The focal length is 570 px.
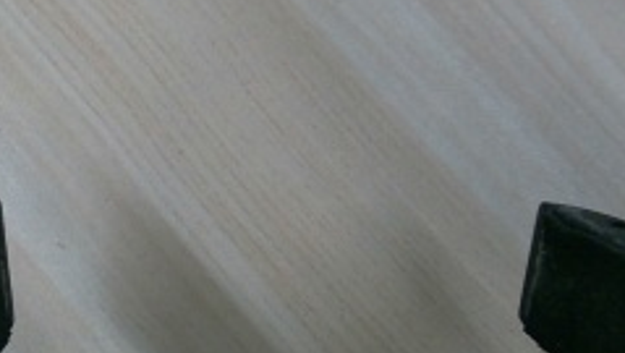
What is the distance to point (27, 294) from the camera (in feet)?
0.382

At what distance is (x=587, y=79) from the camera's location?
0.131 m

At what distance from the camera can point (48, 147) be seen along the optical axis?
4.72 inches

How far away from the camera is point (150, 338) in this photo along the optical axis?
0.387 feet

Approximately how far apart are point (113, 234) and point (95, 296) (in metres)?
0.014

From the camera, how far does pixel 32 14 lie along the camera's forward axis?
0.123 m

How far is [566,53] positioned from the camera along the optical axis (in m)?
0.132

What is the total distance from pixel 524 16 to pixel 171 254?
92 millimetres

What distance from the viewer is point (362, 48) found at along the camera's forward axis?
0.128 metres

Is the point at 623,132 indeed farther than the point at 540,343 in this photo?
Yes

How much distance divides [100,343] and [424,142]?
0.082 metres

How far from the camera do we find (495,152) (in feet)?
0.421

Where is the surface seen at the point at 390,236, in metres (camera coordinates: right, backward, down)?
(0.016, -0.125, 0.013)

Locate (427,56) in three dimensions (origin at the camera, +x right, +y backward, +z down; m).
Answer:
(0.024, -0.129, -0.026)

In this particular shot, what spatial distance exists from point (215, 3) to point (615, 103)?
88mm

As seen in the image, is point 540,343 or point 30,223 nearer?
point 540,343

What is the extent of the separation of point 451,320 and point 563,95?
0.053 meters

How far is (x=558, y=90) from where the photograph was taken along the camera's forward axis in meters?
0.131

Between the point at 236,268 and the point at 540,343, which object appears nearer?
the point at 540,343

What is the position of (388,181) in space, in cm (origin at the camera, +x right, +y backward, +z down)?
(1.6, -12.6, 0.1)

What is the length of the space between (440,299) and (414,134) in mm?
35
